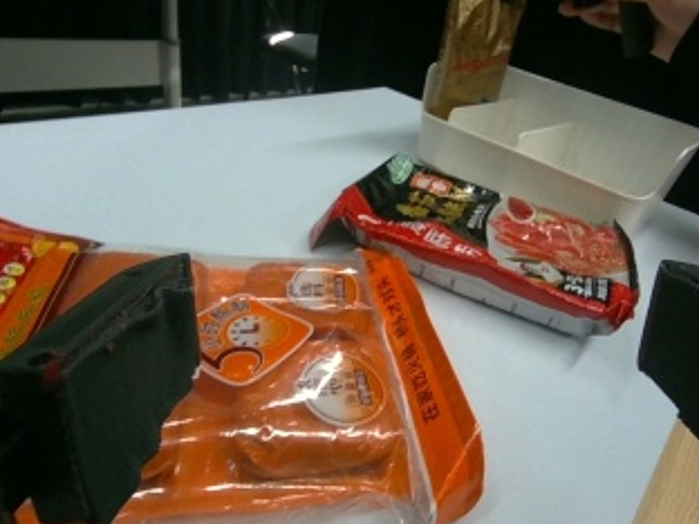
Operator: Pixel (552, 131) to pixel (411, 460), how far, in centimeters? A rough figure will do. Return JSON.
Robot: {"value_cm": 37}
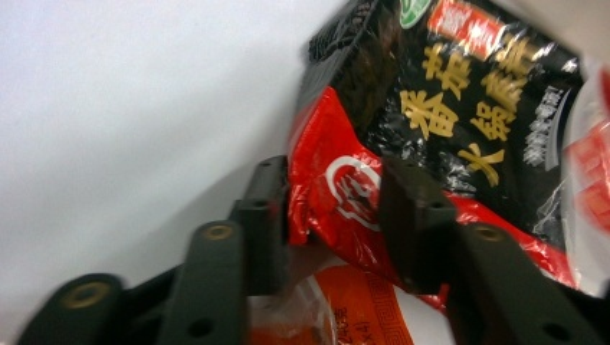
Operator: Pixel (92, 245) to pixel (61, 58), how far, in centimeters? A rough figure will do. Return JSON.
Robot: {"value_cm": 7}
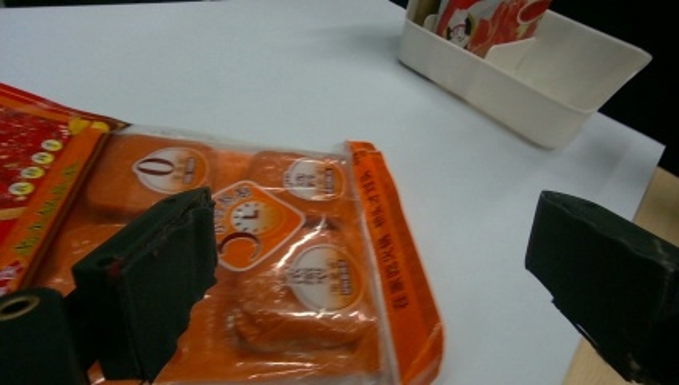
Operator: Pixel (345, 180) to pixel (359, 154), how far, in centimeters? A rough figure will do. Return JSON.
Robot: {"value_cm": 3}
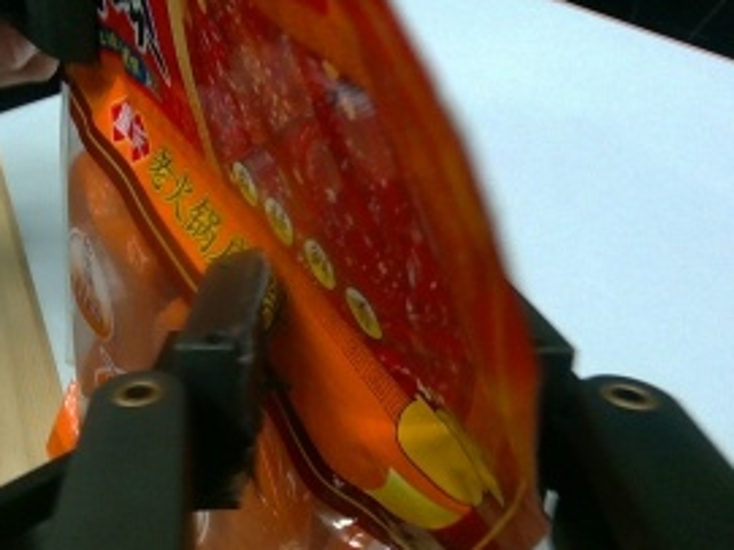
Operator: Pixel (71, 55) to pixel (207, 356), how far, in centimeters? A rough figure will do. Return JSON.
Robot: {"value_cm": 11}
